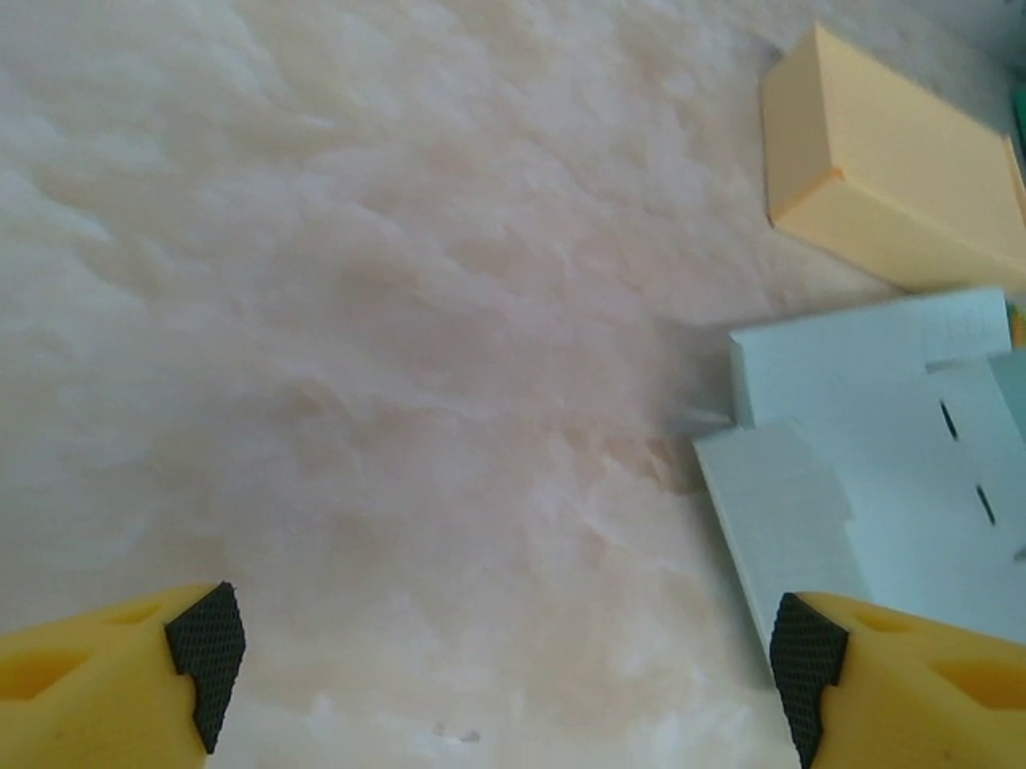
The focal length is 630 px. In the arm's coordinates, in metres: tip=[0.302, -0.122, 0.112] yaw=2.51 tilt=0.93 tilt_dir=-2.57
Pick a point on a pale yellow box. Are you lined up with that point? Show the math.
Pale yellow box: pixel (885, 177)
Where the gripper would land if lowered straight down: (350, 632)
Offset right in the image ≈ 0.224 m
Offset up in the image ≈ 0.207 m
Image right, in the arm's axes = (cos(yaw), sin(yaw)) = (cos(2.51), sin(2.51)) = (-0.807, 0.590)
Image up, in the arm's axes = (-sin(yaw), cos(yaw)) = (-0.590, -0.807)
Move = offset right × image right + offset up × image up = 0.224 × (-0.807, 0.590) + 0.207 × (-0.590, -0.807) = (-0.303, -0.035) m
Goal = tip + move = (0.302, -0.122) + (-0.303, -0.035) = (-0.001, -0.157) m
Length of the move = √((-0.303)² + (-0.035)²) = 0.305 m
Lined up (within 0.02 m)? 0.305 ≥ 0.02, so no
